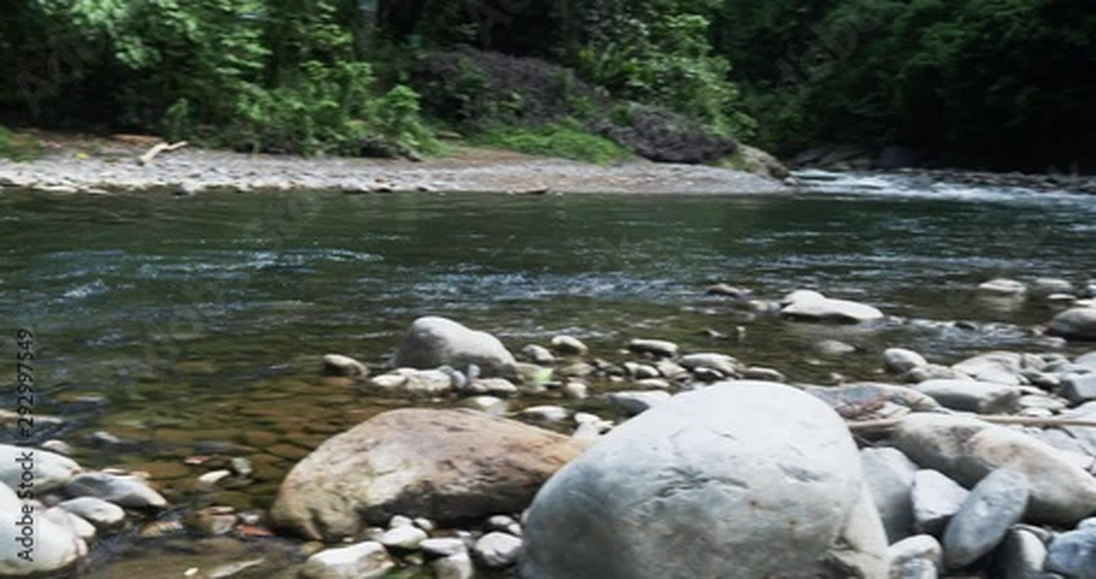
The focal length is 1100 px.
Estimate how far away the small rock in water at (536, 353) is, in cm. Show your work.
Endpoints: (522, 349), (555, 360)
Actual size ≈ 15.9 cm
Size in pixels = √((555 − 522)² + (360 − 349)²) = 35 px
Distance from the camera = focal length × actual size / size in pixels = 1100 × 15.9 / 35 = 499.7 cm
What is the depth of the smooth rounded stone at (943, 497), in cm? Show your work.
Endpoints: (934, 469), (934, 534)
Actual size ≈ 17.2 cm
Size in pixels = 534 − 469 = 65 px
Distance from the camera = focal length × actual size / size in pixels = 1100 × 17.2 / 65 = 291.1 cm
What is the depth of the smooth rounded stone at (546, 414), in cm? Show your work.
Endpoints: (518, 412), (569, 414)
Actual size ≈ 18.8 cm
Size in pixels = √((569 − 518)² + (414 − 412)²) = 51 px
Distance from the camera = focal length × actual size / size in pixels = 1100 × 18.8 / 51 = 405.5 cm
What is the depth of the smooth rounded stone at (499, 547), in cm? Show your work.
Endpoints: (471, 548), (520, 548)
Actual size ≈ 12.2 cm
Size in pixels = 520 − 471 = 49 px
Distance from the camera = focal length × actual size / size in pixels = 1100 × 12.2 / 49 = 273.9 cm
